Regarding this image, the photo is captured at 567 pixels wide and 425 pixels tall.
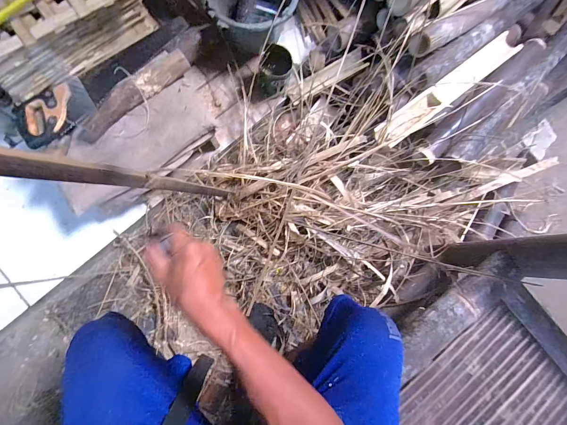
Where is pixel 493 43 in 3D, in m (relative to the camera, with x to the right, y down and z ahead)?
(0.576, -0.465, 0.772)

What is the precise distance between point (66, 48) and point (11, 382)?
0.879 meters

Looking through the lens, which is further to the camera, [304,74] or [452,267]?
[304,74]

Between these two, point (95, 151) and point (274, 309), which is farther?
point (274, 309)

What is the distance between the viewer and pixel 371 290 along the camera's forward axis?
87.6 cm

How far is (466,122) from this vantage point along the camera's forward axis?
746 millimetres

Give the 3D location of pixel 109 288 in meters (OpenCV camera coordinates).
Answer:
(-0.509, 0.221, 0.819)

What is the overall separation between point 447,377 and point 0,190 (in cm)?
119.3

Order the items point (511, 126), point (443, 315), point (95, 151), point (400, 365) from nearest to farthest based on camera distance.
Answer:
point (400, 365) < point (443, 315) < point (95, 151) < point (511, 126)

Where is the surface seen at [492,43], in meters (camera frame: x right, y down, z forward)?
(0.576, -0.465, 0.772)

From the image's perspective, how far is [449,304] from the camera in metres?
0.556

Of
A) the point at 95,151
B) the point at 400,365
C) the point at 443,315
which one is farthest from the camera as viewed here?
the point at 95,151

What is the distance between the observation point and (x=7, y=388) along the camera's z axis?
762mm

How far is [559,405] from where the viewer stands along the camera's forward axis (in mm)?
521

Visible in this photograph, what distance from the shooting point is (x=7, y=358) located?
2.486 feet

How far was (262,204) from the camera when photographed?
0.798 metres

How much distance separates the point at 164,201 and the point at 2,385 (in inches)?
25.73

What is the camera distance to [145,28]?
0.713 m

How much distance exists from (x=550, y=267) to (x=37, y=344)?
48.78 inches

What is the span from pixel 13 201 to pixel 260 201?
2.279ft

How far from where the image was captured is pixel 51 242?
78.7 centimetres

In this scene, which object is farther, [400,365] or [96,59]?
[96,59]

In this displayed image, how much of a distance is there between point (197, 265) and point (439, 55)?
0.782m
